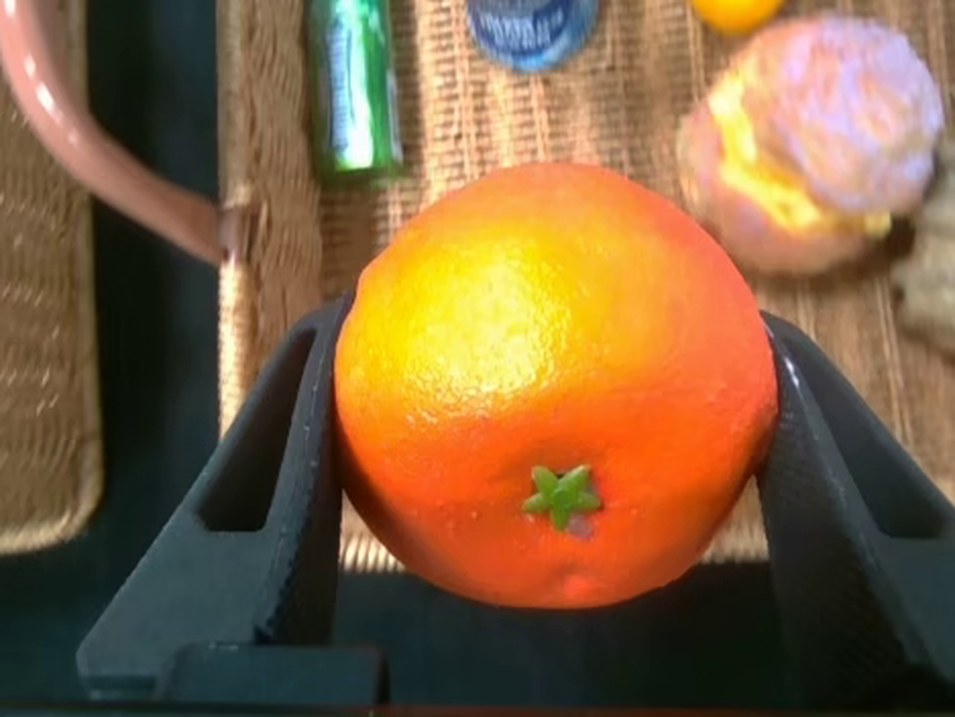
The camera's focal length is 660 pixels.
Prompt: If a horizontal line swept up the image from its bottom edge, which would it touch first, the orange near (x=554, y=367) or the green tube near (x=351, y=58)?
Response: the orange

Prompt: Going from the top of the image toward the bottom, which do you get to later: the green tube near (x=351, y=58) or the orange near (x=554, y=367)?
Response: the orange

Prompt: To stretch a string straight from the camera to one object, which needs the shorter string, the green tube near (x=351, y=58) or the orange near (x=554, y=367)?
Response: the orange

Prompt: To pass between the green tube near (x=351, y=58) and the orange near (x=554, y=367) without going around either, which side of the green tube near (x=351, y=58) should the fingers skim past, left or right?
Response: right

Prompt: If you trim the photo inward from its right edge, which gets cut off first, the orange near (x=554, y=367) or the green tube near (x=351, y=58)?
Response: the orange

